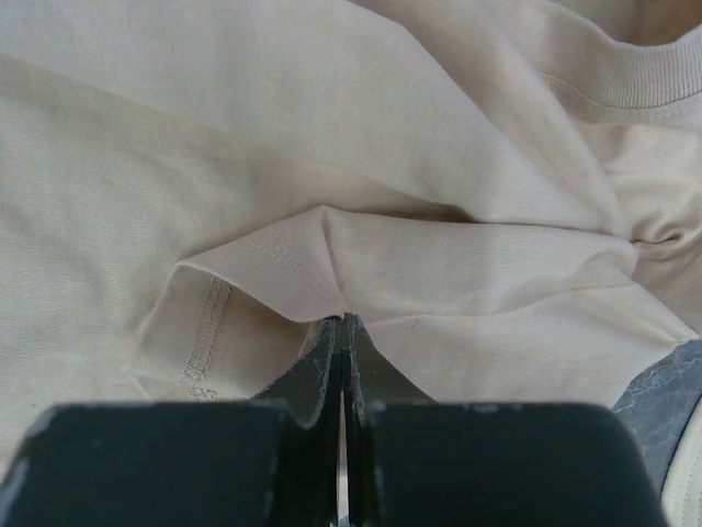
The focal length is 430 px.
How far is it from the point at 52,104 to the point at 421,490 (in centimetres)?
14.8

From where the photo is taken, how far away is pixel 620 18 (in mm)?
172

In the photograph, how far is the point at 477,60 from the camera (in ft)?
0.47

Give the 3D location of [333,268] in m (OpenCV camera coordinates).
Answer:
(-0.005, 0.001, 0.154)

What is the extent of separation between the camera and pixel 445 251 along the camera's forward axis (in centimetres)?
15.9

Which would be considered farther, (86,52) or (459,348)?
(459,348)

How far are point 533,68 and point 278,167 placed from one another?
3.71 inches

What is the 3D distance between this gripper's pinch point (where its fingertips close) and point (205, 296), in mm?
50

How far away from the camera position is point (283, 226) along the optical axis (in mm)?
148

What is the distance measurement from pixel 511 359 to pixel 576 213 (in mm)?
67

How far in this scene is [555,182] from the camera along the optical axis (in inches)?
6.45

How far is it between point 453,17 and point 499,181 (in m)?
0.06

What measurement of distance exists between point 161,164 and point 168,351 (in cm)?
6.3

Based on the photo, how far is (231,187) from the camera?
0.477 feet

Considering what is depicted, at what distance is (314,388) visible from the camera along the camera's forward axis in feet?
0.27

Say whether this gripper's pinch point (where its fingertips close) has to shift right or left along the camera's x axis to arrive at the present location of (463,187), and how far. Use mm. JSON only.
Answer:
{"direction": "right", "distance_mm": 42}

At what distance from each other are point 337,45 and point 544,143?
8.3 centimetres

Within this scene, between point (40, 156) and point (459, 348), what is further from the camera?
point (459, 348)

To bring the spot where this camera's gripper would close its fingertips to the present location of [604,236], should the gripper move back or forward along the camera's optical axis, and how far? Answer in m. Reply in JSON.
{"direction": "forward", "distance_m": 0.026}

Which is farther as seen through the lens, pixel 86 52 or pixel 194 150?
pixel 194 150

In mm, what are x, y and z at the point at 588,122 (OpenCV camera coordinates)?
(89, -53, 159)

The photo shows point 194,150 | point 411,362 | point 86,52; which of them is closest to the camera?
point 86,52

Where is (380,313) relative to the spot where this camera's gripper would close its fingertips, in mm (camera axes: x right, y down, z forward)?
(14, -2, 13)

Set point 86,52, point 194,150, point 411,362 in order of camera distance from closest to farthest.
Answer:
point 86,52
point 194,150
point 411,362

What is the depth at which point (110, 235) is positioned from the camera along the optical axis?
0.14 meters

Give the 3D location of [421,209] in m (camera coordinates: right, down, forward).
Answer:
(0.028, -0.021, 0.164)

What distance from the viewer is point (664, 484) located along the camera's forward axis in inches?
9.67
